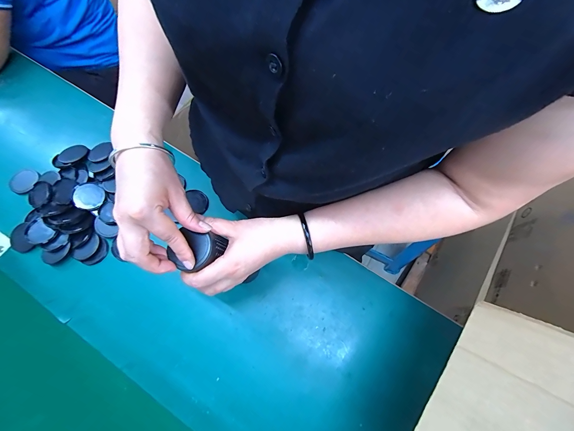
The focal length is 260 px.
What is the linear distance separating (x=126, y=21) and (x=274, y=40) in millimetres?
267

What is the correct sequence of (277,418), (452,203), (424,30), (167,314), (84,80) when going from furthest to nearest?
(84,80) → (167,314) → (277,418) → (452,203) → (424,30)

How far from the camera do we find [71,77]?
0.723 m

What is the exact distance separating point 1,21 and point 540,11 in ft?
3.056

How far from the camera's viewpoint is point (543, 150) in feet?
0.570

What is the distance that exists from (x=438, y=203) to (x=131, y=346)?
1.555 feet

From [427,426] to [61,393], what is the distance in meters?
0.614

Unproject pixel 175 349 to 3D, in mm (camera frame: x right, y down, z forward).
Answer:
(-176, 211, 410)

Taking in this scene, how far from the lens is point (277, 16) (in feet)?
0.442

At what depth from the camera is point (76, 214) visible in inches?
17.82

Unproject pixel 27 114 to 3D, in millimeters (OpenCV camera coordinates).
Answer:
(-564, -220, 568)

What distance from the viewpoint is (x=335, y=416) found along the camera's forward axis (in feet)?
1.288

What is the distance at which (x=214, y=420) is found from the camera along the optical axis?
1.251 ft

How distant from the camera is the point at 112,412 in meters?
0.512

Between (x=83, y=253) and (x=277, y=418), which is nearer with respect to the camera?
(x=277, y=418)

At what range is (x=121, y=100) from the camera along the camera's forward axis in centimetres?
27.7

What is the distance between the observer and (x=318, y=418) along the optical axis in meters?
0.391

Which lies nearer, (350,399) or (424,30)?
(424,30)

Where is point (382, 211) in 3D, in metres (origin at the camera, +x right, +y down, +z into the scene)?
(0.100, -0.004, 0.273)

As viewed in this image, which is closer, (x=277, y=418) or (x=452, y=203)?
(x=452, y=203)

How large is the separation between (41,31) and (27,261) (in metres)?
0.598

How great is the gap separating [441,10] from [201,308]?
45.6 centimetres

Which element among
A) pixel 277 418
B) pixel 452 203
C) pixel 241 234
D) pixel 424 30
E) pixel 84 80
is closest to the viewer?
pixel 424 30
